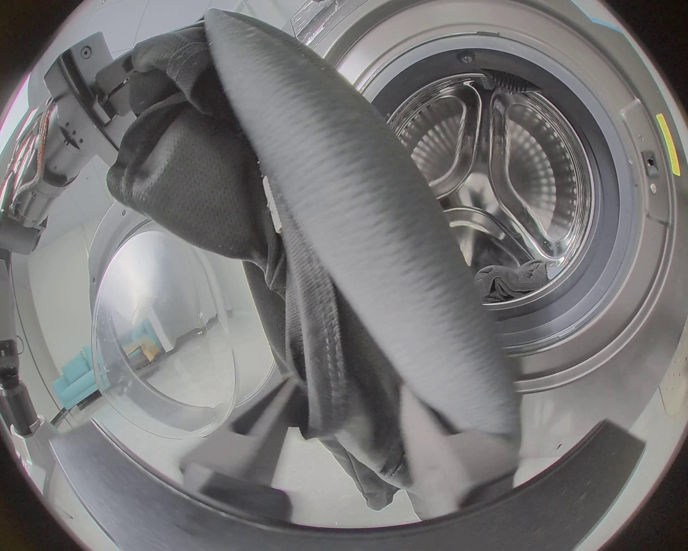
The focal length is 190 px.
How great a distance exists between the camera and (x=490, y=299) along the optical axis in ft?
0.776

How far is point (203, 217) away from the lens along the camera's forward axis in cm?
6.2

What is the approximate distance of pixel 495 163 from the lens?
27.5cm

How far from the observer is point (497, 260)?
379 millimetres

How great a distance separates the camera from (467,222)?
1.223 feet

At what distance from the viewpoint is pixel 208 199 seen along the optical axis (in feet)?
0.204

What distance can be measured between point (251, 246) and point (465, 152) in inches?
17.81

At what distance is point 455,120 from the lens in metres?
0.297

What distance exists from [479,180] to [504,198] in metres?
0.064

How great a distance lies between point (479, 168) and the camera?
0.300 m

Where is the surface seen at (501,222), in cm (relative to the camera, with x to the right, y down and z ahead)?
(34.1, -11.6, 32.1)

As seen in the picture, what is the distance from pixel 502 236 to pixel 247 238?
477 millimetres

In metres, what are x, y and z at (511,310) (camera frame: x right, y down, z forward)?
(0.219, 0.045, 0.190)

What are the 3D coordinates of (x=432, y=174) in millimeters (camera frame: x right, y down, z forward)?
(207, -238, 380)

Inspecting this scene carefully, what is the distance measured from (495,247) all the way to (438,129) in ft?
1.007

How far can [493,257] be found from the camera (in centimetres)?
38.3

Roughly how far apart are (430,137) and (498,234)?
27.4 centimetres
